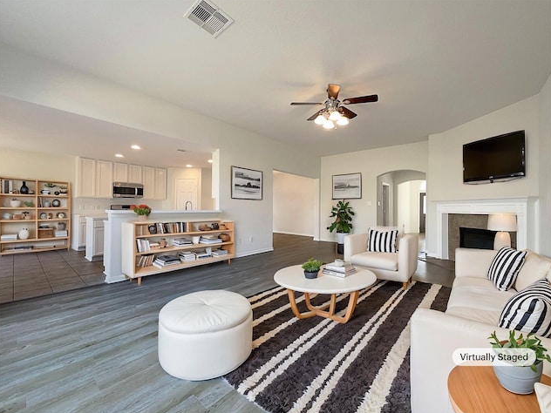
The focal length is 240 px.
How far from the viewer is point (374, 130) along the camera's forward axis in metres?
5.15

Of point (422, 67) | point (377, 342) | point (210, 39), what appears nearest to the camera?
point (377, 342)

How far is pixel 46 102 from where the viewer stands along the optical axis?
2.81 metres

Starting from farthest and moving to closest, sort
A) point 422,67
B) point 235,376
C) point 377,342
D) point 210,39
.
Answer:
point 422,67 > point 210,39 > point 377,342 > point 235,376

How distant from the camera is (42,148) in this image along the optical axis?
5.07 m

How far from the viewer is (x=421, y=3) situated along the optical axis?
1.95 metres

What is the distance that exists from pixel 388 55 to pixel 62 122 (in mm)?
4291

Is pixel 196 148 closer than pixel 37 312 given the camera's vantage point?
No

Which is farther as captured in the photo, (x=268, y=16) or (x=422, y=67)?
(x=422, y=67)

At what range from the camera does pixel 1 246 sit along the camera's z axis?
5229 millimetres

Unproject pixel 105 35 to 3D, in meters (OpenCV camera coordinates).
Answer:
(-1.67, -1.68, 2.35)

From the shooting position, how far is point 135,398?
1.40 metres

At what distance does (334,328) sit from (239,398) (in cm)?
111

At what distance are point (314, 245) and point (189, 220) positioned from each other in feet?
12.9

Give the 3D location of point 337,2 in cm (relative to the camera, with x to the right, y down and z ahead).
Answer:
(50, -165, 195)

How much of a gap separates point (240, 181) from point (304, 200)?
470cm

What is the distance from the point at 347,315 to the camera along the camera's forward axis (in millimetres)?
2310

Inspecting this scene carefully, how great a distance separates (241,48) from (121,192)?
558cm

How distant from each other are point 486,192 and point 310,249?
3.76 m

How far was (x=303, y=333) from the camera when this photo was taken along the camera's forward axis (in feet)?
6.95

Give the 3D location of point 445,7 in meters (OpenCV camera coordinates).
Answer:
(1.40, -1.63, 1.98)

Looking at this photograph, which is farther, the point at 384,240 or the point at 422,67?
the point at 384,240

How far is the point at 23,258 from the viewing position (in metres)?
4.92
